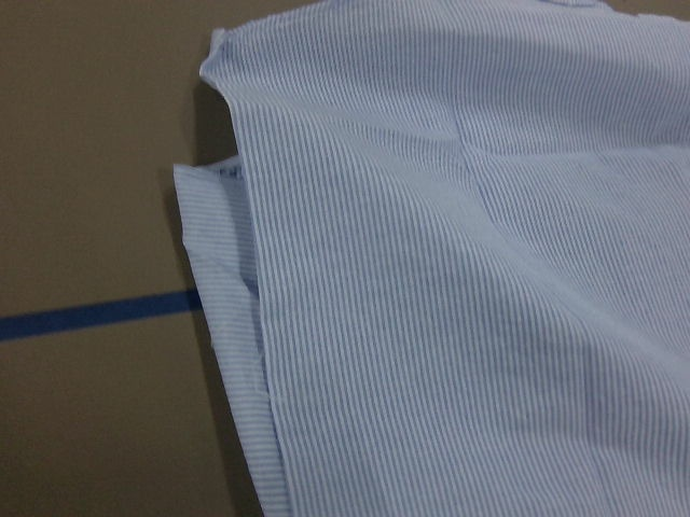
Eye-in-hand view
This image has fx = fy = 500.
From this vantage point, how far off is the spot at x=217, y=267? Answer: Approx. 0.204 metres
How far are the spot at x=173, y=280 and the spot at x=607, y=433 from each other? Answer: Approx. 0.188 metres
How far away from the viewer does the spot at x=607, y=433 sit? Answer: Approx. 0.202 metres
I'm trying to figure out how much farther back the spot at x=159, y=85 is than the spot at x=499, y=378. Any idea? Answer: Approx. 0.034 metres
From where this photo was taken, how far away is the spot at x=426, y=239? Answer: Approx. 0.202 metres
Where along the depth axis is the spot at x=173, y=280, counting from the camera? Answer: Approx. 0.207 metres
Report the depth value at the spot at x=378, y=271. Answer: Approx. 0.202 metres
